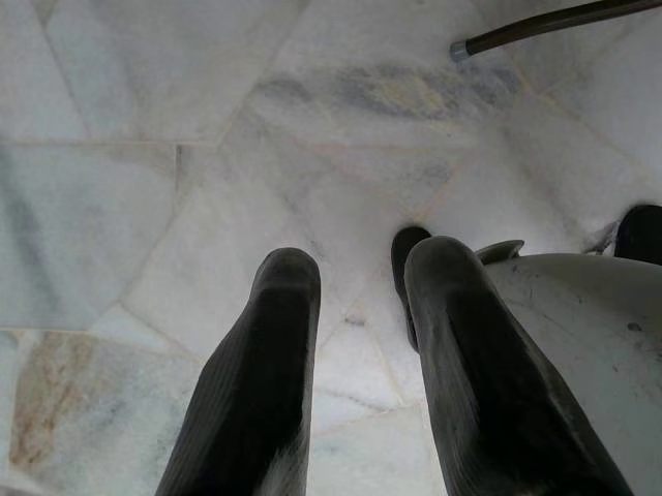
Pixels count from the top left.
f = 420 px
Give me the range from the camera to pixel (50, 441).
Answer: The z-distance from the camera to pixel (50, 441) is 73.5 cm.
In this picture, how far from the camera is pixel (320, 252)?
Answer: Along the camera's viewing axis, pixel (320, 252) is 65.4 cm out.
What's the depth of pixel (278, 101) in this frame?
Answer: Measured from the camera, pixel (278, 101) is 63.9 cm away.
Roughly how far is pixel (344, 169) from pixel (364, 310) in the actual scene?
Answer: distance from pixel (344, 169) to pixel (364, 310) is roughly 21.9 cm
Does pixel (344, 169) fall at a range of less than 90 cm from the camera? True or false?
Answer: true
